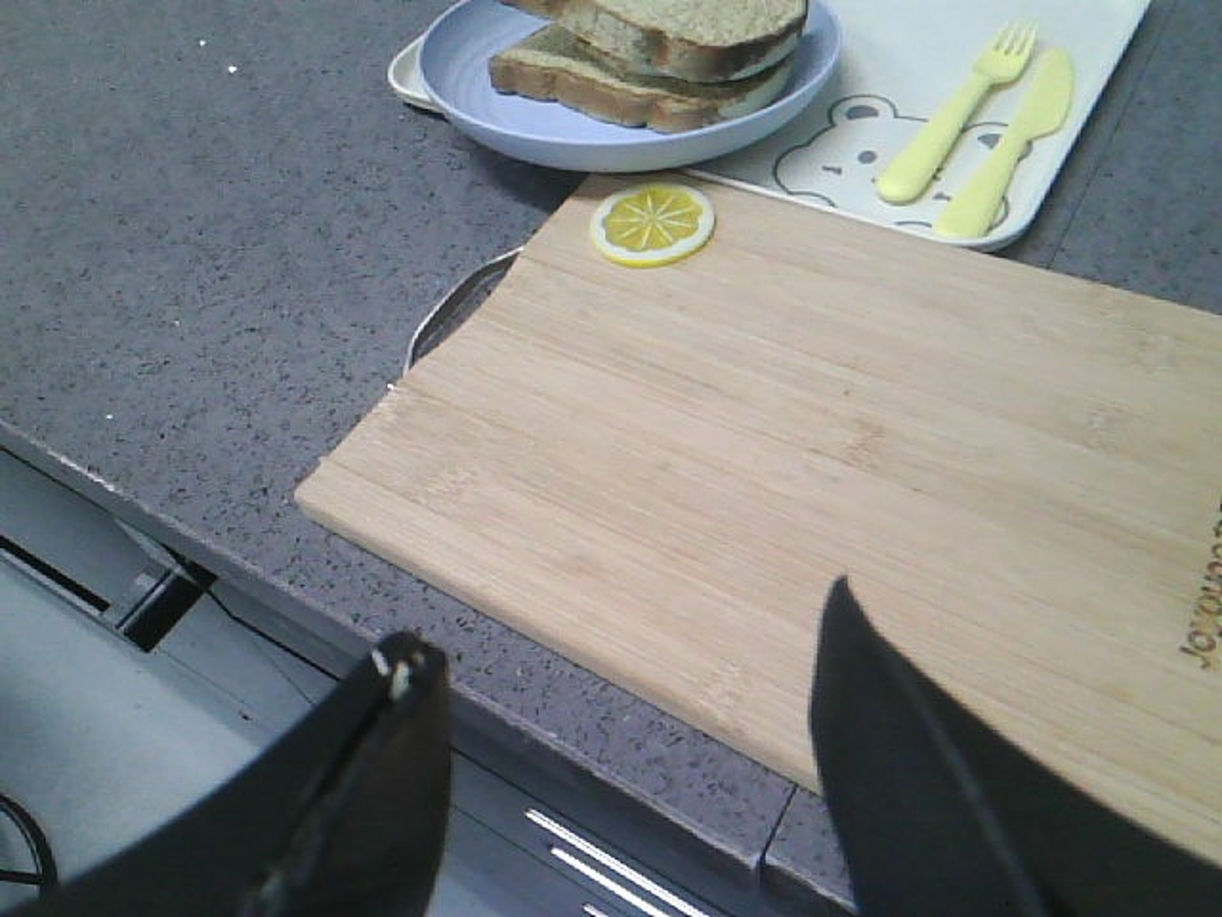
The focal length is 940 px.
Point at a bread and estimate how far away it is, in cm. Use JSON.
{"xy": [548, 65], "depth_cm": 49.7}
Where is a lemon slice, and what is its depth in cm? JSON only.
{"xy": [652, 224], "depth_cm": 43.8}
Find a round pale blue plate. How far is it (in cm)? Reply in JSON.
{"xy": [447, 65], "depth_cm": 52.0}
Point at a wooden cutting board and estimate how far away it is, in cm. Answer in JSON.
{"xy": [638, 463], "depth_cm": 35.8}
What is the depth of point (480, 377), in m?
0.397
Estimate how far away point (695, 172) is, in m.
0.464
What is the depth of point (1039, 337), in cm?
37.2
